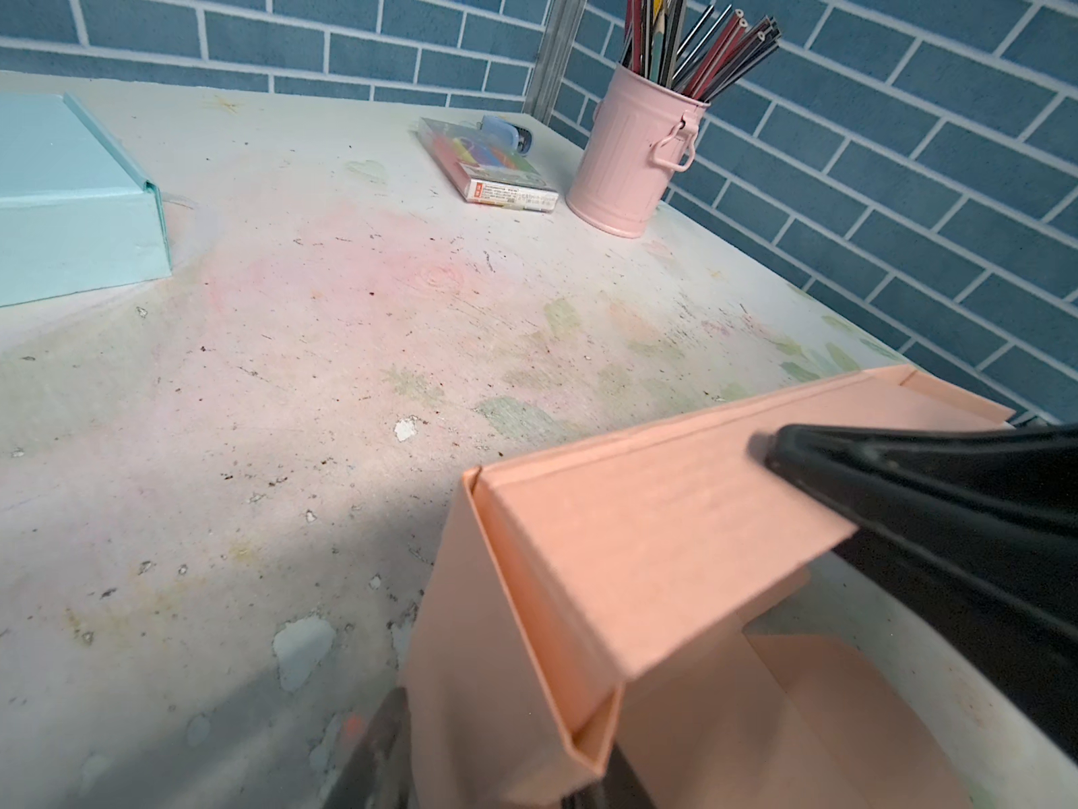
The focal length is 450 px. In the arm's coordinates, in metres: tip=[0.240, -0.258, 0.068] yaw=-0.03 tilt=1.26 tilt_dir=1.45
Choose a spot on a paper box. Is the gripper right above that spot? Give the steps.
Paper box: pixel (657, 547)
Going straight down, the gripper lands at: (477, 705)
Gap right in the image ≈ 0.018 m
Gap up in the image ≈ 0.011 m
Image right, in the arm's axes = (cos(yaw), sin(yaw)) = (cos(-0.03), sin(-0.03)) = (1.000, -0.030)
Image up, in the arm's axes = (-sin(yaw), cos(yaw)) = (0.030, 1.000)
Move = gap right × image right + gap up × image up = 0.018 × (1.000, -0.030) + 0.011 × (0.030, 1.000) = (0.018, 0.010) m
New position = tip + move = (0.240, -0.258) + (0.018, 0.010) = (0.258, -0.248) m
Length of the move = √(0.018² + 0.010²) = 0.021 m
Lined up (within 0.02 m)? 0.021 ≥ 0.02, so no
